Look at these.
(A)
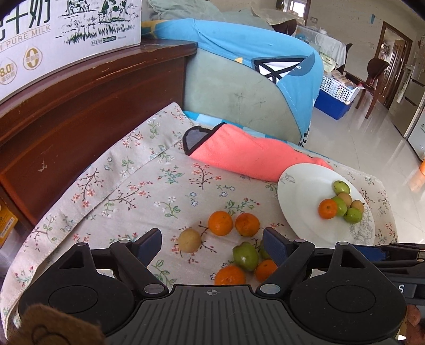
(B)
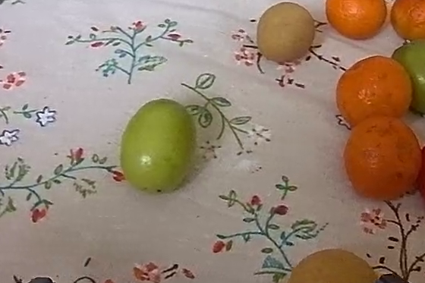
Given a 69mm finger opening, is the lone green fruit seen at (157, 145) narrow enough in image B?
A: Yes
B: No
A
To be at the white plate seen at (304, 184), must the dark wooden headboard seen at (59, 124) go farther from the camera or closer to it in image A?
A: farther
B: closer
A
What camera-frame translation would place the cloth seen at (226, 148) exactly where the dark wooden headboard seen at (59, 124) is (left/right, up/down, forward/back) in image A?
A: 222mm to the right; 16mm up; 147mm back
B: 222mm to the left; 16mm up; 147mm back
B
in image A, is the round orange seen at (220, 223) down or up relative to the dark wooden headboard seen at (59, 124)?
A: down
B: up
A
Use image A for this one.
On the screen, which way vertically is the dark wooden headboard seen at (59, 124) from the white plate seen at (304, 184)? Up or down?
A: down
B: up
B
